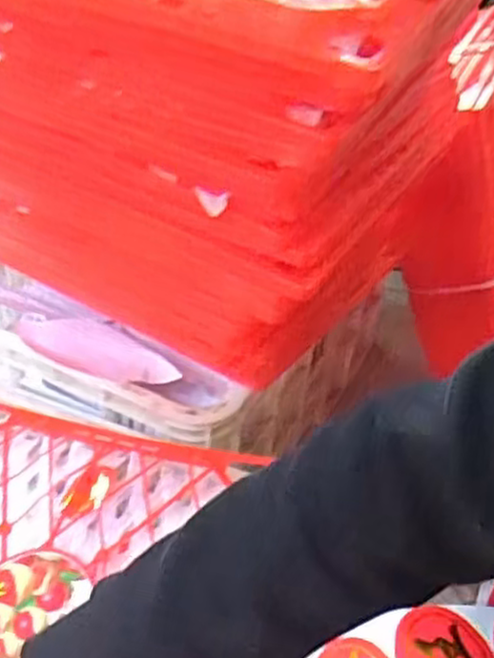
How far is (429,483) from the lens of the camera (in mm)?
282

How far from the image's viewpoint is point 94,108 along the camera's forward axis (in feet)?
1.68

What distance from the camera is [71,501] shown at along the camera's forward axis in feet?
1.88

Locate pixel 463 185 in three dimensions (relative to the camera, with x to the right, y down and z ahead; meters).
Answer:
(0.218, -0.139, 0.830)

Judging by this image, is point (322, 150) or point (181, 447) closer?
point (322, 150)

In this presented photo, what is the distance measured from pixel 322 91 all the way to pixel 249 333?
202 millimetres

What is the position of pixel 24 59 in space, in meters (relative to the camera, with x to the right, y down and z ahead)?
(-0.150, -0.174, 0.522)

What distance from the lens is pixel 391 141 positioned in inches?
24.02

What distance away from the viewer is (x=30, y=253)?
27.01 inches

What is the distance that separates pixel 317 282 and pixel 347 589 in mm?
264

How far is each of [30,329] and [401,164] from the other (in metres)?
0.36

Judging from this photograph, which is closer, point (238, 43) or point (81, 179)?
point (238, 43)

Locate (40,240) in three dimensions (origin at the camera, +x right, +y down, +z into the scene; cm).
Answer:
(-18.3, -7.4, 66.5)

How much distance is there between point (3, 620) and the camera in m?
0.49

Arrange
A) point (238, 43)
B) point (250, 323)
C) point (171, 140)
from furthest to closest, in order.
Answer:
point (250, 323)
point (171, 140)
point (238, 43)

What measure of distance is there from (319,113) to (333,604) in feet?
0.91

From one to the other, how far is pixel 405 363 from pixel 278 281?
1.979 feet

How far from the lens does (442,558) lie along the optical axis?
0.959 feet

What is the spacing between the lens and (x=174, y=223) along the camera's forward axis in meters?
0.56

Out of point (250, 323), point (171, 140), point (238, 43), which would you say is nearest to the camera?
point (238, 43)

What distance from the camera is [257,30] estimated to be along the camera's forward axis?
1.415 ft

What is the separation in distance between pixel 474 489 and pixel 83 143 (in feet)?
1.28

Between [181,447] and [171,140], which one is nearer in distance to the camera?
[171,140]
